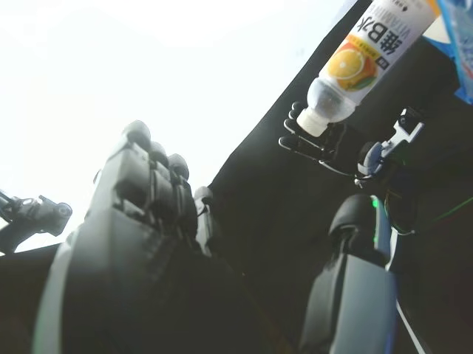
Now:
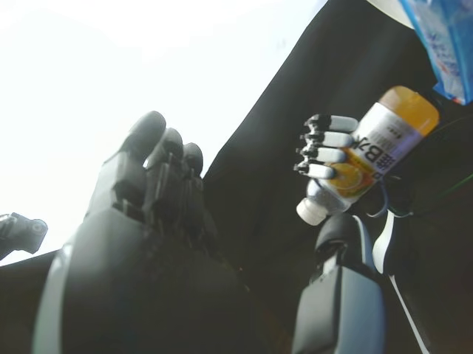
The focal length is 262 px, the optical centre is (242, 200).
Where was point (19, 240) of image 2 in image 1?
[45, 221]
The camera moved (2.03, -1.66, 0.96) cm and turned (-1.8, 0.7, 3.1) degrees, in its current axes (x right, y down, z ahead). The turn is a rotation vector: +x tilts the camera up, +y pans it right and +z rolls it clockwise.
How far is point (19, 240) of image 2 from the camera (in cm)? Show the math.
Same point in image 1: (45, 221)
Lens distortion: too large to triangulate
Depth by eye ≈ 28.4 cm
